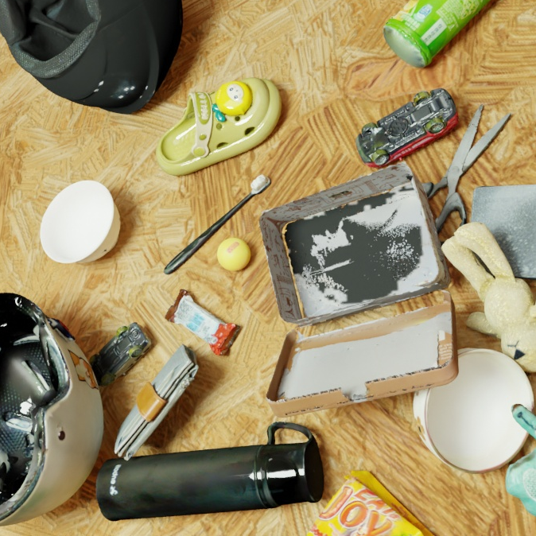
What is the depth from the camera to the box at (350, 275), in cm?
74.2
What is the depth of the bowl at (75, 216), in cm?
98.4
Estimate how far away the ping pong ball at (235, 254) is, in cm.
88.2
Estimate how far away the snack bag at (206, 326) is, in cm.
87.8
